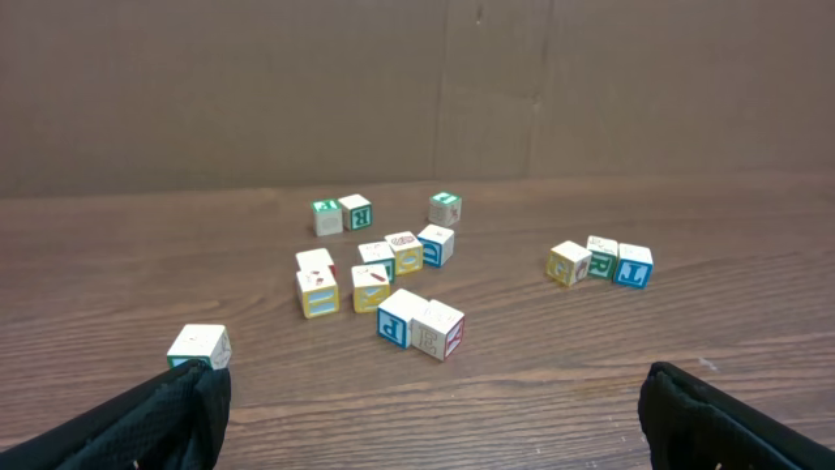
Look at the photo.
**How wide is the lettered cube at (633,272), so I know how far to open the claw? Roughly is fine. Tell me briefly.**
That'd be about 31 mm.

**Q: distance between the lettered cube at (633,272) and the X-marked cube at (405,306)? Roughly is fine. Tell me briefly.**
About 237 mm.

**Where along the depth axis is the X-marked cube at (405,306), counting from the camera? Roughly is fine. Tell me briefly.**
Looks like 337 mm.

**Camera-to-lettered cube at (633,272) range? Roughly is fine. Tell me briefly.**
Roughly 416 mm from the viewpoint.

